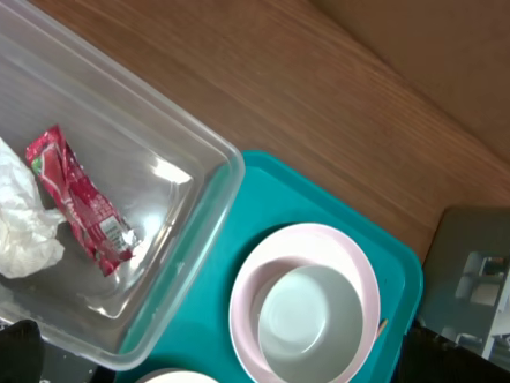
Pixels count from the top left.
> Would a small pan to the left move the red wrapper closer to the edge of the picture?
no
> Is more or less of the red wrapper found on the photo's left half than on its right half?
more
